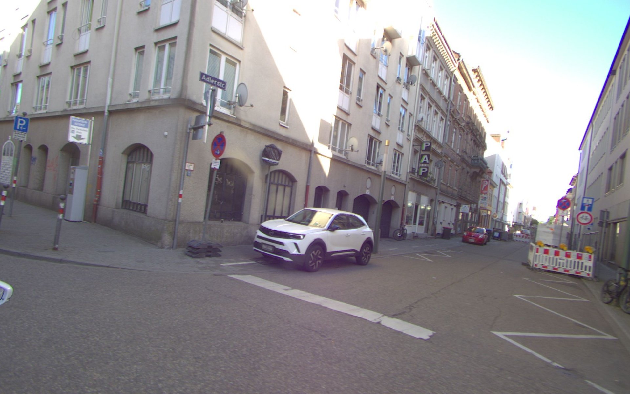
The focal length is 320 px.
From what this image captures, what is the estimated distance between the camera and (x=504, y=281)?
10.7 meters

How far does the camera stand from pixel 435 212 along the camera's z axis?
27.1 m

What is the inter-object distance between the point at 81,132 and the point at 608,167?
3571cm

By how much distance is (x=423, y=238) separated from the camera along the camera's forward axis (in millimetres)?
24930

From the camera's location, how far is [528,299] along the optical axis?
8.10 metres

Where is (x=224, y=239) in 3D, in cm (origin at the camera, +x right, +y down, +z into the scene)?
(-273, 95, 956)

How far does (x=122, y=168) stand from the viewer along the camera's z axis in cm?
971

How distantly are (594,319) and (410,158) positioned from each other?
15143mm

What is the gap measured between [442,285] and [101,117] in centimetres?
1137

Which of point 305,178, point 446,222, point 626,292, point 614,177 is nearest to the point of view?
point 626,292

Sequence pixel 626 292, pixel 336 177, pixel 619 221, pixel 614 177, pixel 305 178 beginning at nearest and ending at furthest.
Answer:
pixel 626 292, pixel 305 178, pixel 336 177, pixel 619 221, pixel 614 177

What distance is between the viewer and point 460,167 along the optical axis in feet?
106

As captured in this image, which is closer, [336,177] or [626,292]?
[626,292]

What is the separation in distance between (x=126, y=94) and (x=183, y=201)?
4.01m

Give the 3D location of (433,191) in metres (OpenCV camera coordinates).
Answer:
(9.48, -1.09, 26.18)

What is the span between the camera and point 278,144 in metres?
11.1

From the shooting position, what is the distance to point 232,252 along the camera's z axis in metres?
9.04

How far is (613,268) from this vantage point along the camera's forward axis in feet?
68.0

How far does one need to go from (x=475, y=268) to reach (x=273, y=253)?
9237mm

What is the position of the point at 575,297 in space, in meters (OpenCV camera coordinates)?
(7.56, 2.58, 9.45)

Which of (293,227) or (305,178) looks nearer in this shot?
(293,227)

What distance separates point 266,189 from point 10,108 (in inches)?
572

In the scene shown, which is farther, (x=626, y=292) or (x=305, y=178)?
(x=305, y=178)
